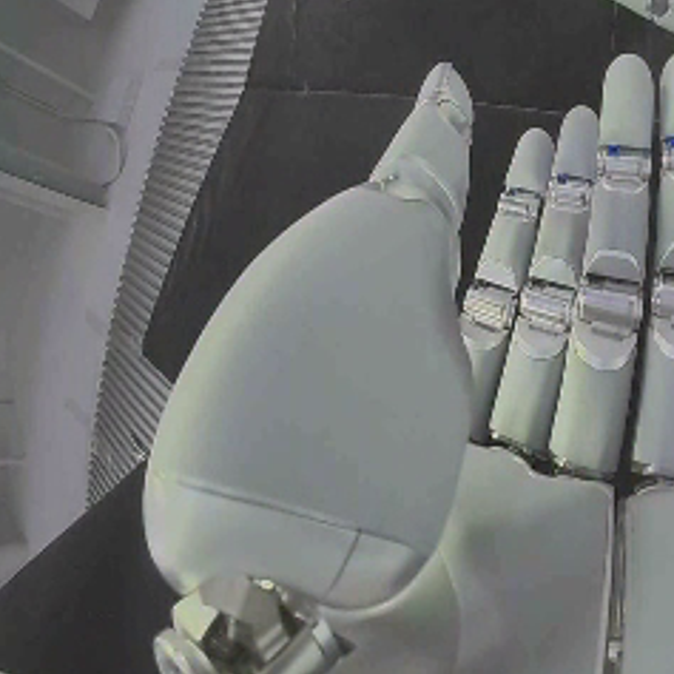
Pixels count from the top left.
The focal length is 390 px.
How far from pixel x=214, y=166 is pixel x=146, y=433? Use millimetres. Roughly 745 mm in a straight line.
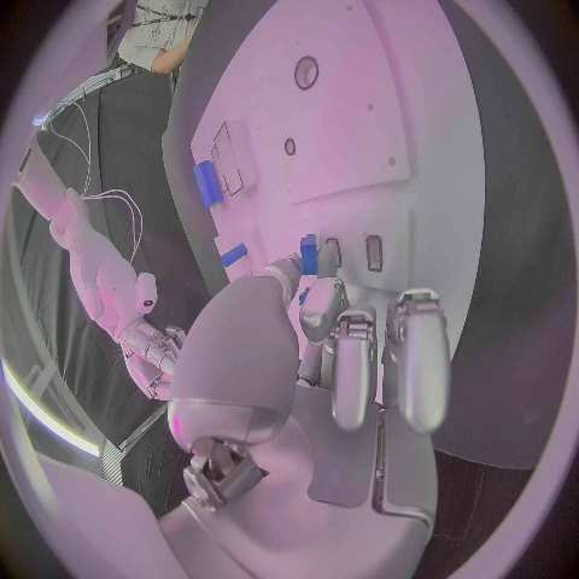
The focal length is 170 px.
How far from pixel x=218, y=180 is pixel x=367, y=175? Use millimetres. Roughly 219 mm in a straight line.
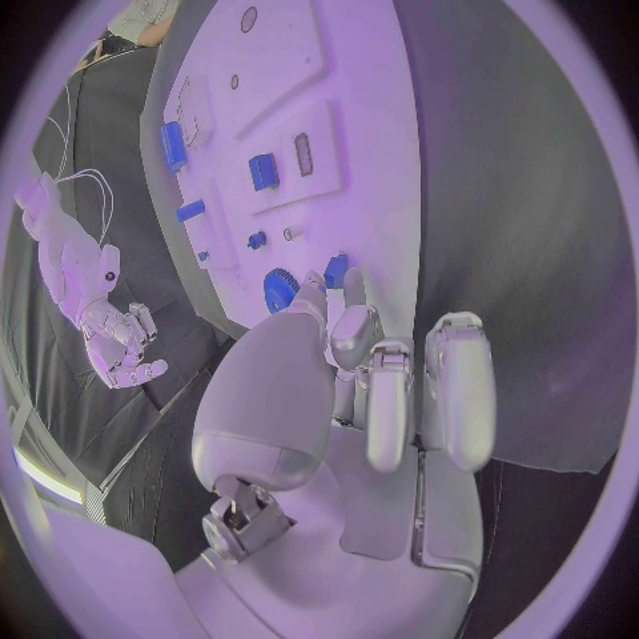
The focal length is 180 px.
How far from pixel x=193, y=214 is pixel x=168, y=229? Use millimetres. Roughly 396 mm in a straight line.
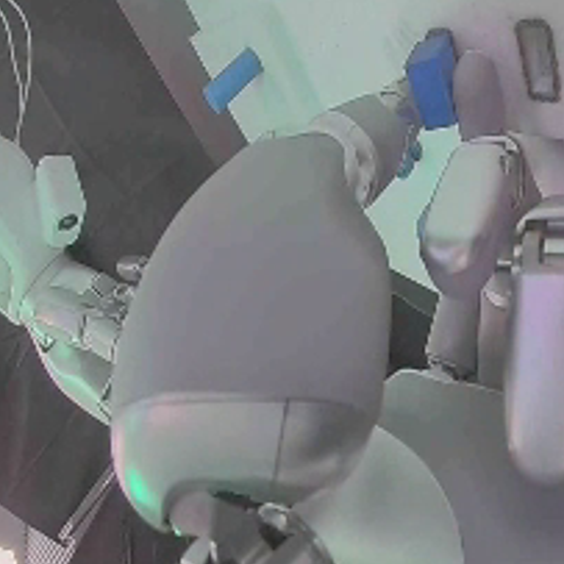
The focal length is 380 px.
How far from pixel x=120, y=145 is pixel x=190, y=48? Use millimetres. Roughly 753 mm in a straight line.
